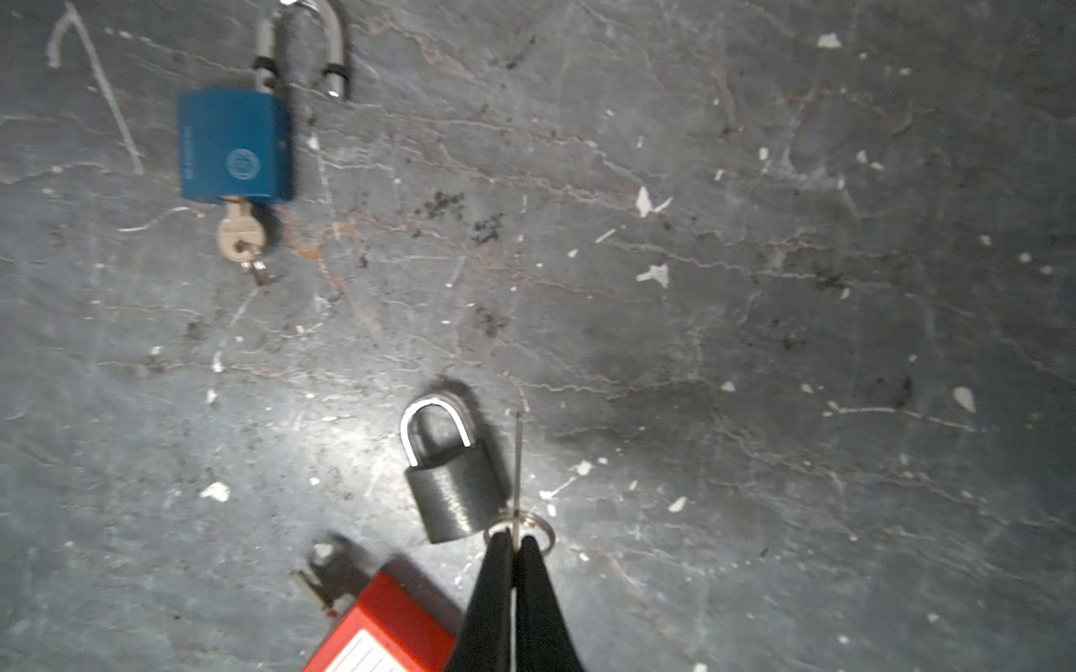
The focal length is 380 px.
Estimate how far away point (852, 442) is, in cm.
13.4
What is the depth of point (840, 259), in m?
0.131
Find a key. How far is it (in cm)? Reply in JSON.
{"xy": [241, 232], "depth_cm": 14.4}
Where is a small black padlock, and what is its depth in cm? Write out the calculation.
Pixel: (457, 491)
Edges: (407, 480), (485, 451)
Apparent size = sqrt((485 - 407)^2 + (480 - 451)^2) = 83 px
True size: about 3.1 cm
Depth = focal length * true size / apparent size = 380 * 3.1 / 83 = 14.2 cm
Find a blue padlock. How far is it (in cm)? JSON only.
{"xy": [233, 124], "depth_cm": 13.4}
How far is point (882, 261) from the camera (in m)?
0.130
